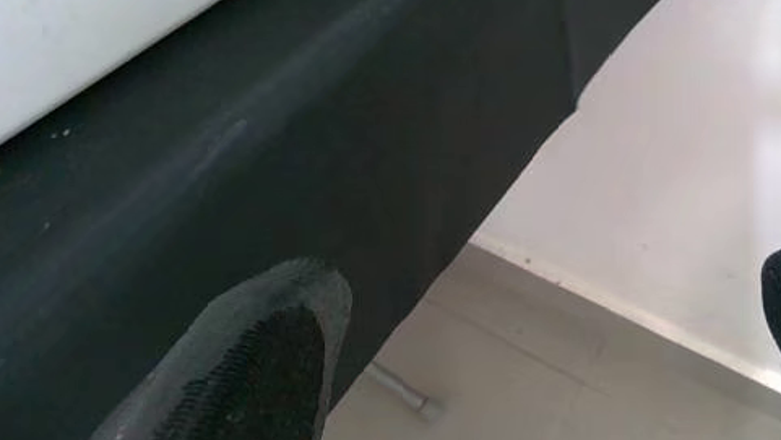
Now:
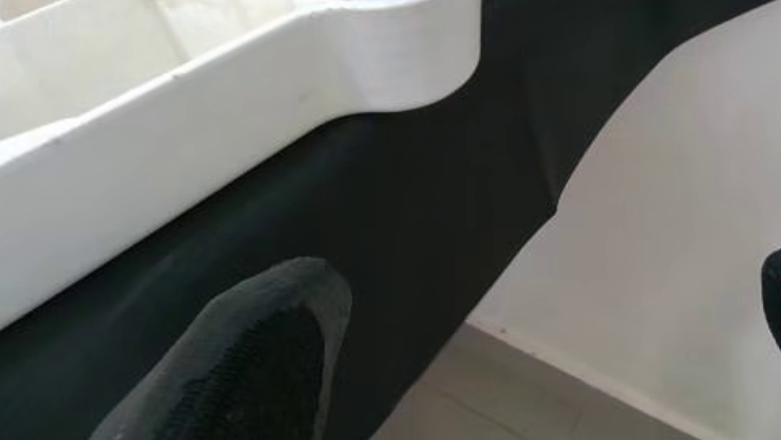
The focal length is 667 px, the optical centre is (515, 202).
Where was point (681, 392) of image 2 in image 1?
[701, 317]
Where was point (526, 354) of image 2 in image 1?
[548, 278]
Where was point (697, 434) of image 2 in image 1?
[715, 358]
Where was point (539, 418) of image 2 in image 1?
[560, 339]
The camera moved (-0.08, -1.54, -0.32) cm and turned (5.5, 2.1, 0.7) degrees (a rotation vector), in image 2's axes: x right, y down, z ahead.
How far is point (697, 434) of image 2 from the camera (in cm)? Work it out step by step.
Same point in image 1: (715, 358)
Lens distortion: small
Without the rotation = (715, 358) rotated by (-5.5, -2.1, -0.7) degrees = (696, 423)
Disparity in y = 423 - 434 = -11 px
Pixels from centre = 423 - 202 = 221 px
Depth = (focal length × move down - pixels from centre × move ahead) / disparity = (667 × (-1.54) - 221 × (-0.32)) / (-11) = (-1027.18 - (-70.72)) / (-11) = -956.46 / (-11) = 87.0 cm
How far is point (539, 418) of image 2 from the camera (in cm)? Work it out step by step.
Same point in image 1: (560, 339)
Lens distortion: small
Without the rotation = (560, 339) rotated by (-5.5, -2.1, -0.7) degrees = (538, 407)
Disparity in y = 407 - 418 = -11 px
Pixels from centre = 407 - 202 = 205 px
Depth = (focal length × move down - pixels from centre × move ahead) / disparity = (667 × (-1.54) - 205 × (-0.32)) / (-11) = (-1027.18 - (-65.6)) / (-11) = -961.58 / (-11) = 87.4 cm
